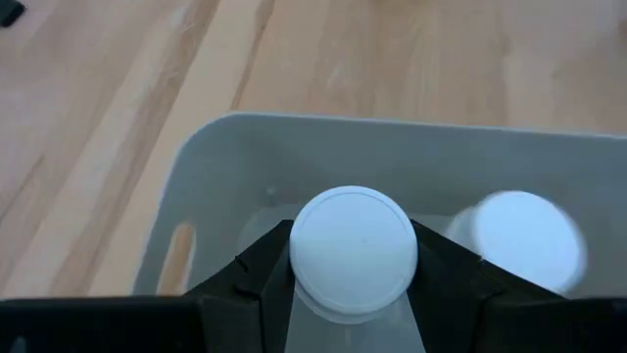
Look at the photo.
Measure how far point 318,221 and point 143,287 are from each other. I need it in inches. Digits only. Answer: 2.4
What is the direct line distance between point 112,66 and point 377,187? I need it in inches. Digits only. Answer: 8.9
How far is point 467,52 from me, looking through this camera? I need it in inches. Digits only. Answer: 9.7
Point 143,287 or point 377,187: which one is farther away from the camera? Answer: point 377,187
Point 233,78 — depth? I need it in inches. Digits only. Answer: 9.4
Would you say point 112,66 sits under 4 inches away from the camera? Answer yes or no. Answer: no
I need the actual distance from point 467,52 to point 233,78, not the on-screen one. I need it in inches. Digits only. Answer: 7.2
